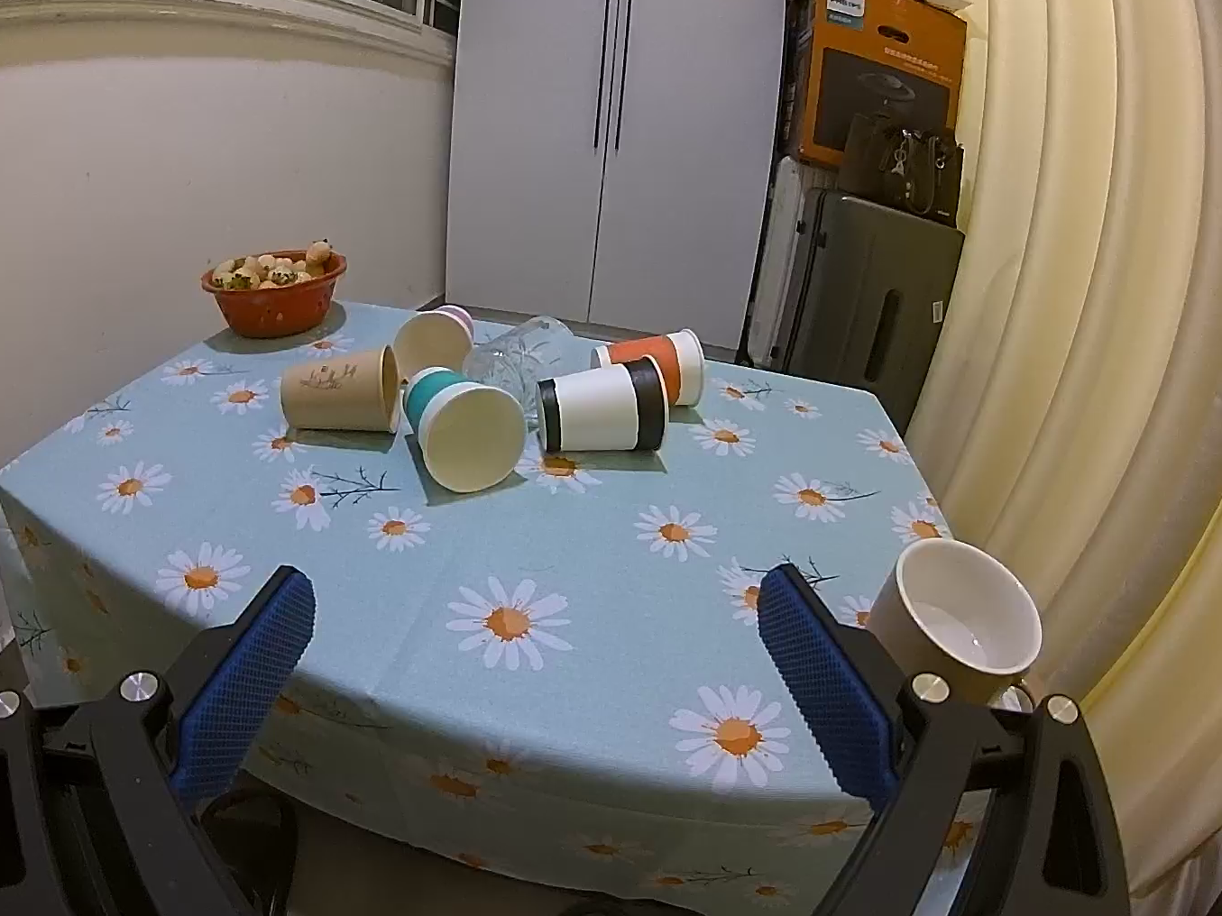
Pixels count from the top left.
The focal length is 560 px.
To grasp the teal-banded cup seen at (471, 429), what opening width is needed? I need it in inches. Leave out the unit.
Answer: 3.4
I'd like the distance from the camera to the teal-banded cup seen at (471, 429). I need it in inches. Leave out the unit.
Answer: 14.3
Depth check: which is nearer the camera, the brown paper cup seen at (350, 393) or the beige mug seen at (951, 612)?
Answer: beige mug
